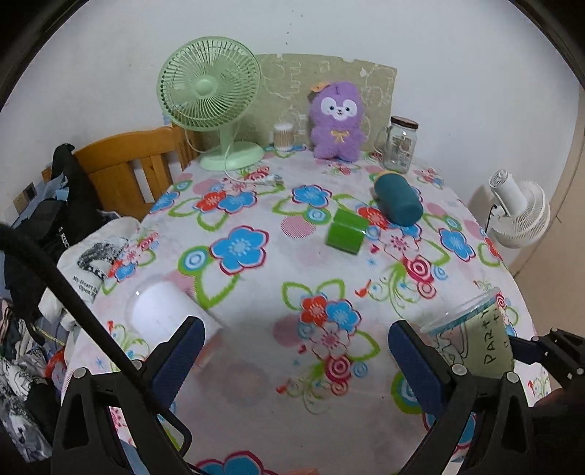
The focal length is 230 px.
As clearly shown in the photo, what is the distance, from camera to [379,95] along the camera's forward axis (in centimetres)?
48.7

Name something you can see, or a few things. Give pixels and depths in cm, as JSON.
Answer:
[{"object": "green fan", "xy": [210, 95], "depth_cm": 33.0}]

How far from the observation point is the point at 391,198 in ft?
1.130

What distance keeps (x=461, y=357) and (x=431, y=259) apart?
16.0 centimetres

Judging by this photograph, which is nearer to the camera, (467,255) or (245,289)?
(245,289)

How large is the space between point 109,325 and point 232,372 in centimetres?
18.8

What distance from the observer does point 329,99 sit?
462mm

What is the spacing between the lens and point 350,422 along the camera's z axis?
161mm

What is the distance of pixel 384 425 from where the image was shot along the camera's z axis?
0.506 ft

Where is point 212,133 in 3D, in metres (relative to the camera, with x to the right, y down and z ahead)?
(-0.249, -0.368, 0.575)

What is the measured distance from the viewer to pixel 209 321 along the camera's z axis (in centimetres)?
18.4

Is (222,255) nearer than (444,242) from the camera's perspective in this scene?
Yes

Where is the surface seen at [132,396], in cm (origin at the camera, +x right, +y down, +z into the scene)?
(-5.2, 4.5, 4.7)

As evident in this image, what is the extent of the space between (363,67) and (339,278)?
1.887 feet

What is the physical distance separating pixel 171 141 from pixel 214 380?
66.5 cm

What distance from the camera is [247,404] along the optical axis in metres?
0.174

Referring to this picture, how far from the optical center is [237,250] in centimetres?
31.2

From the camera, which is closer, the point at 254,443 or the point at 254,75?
the point at 254,443
